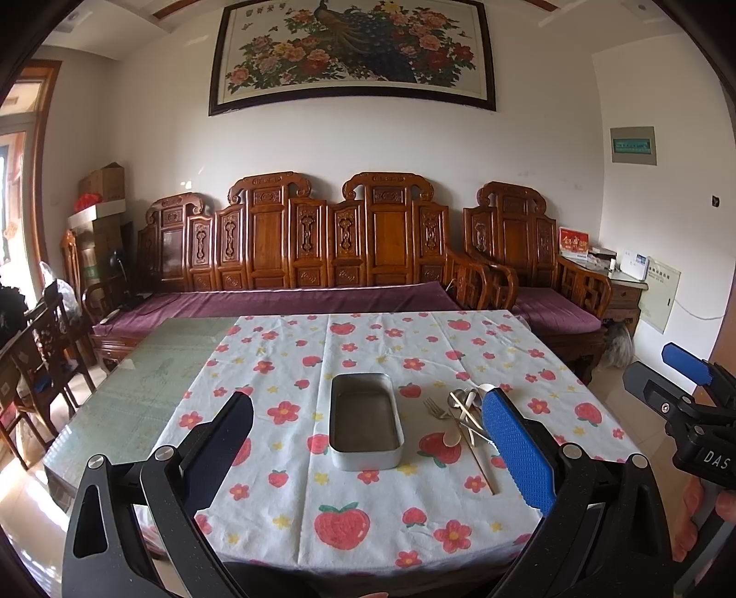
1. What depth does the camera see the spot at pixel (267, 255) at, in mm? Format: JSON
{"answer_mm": 1543}
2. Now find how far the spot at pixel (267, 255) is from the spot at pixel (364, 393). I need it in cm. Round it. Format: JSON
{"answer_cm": 122}
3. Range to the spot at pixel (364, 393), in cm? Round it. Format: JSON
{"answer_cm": 59}
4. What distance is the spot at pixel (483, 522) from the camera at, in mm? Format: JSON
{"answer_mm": 309}
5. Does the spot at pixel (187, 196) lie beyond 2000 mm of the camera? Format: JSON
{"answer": false}
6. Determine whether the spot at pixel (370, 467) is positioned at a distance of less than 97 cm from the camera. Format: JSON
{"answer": true}
